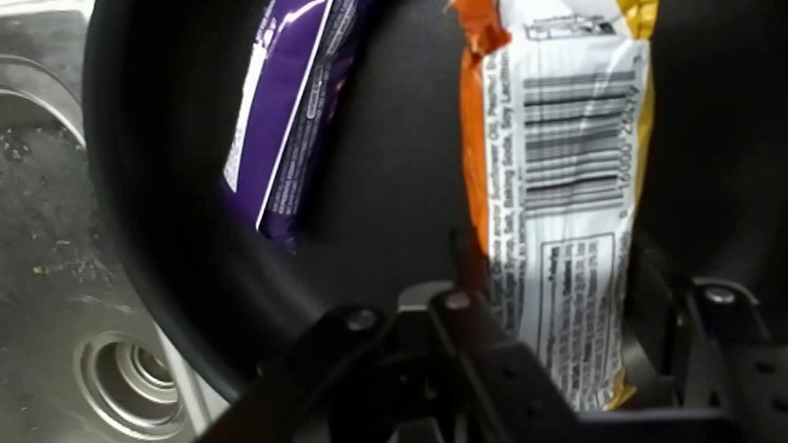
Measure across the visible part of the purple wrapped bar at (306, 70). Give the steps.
Physical size ≈ 3.8 cm
Edges: (252, 52), (344, 83)
Size in the image = √((344 - 252)² + (83 - 52)²) = 97 px
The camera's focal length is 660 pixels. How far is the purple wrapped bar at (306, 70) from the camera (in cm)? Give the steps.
Depth = focal length × physical size / size in the image = 660 × 3.8 / 97 = 25.9 cm
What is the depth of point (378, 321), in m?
0.121
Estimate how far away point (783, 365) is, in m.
0.099
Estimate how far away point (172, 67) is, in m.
0.267
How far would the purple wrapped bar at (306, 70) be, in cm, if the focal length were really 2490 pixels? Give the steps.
Depth = focal length × physical size / size in the image = 2490 × 3.8 / 97 = 97.5 cm
